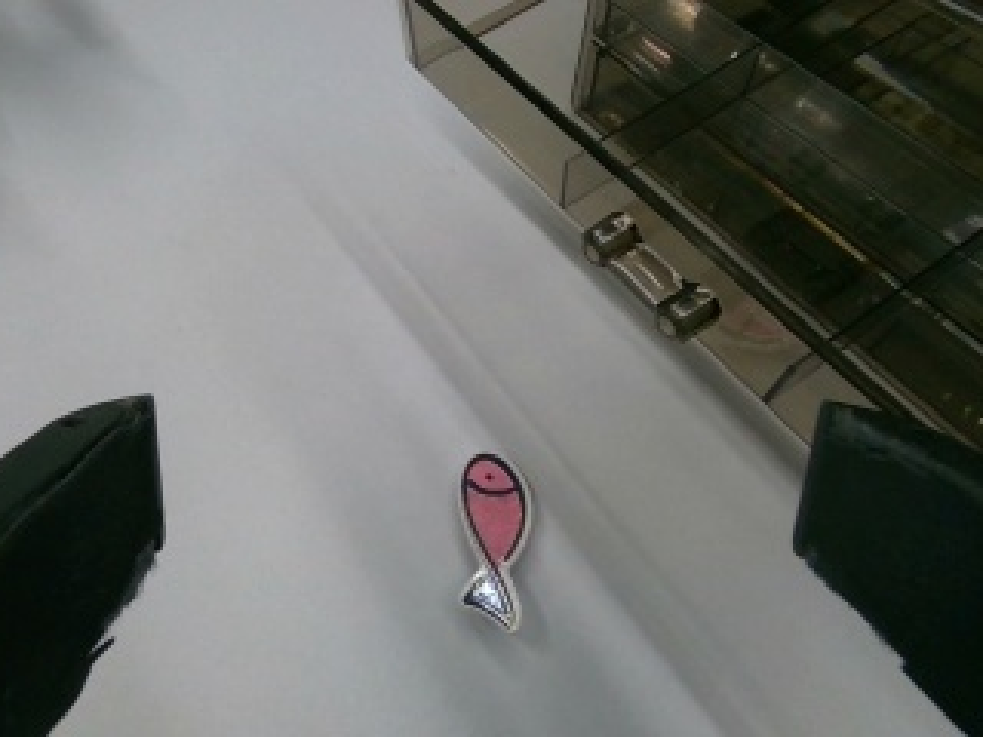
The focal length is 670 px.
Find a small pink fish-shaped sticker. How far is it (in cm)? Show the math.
Position in the image: (496, 492)
Edges: (496, 456), (496, 621)
Size in the image = 621 - 456 = 165 px
Actual size ≈ 5.0 cm
Depth = focal length * actual size / size in the image = 670 * 5.0 / 165 = 20.3 cm
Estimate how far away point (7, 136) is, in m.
0.313
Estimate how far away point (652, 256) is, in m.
0.151
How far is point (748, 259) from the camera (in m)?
0.245
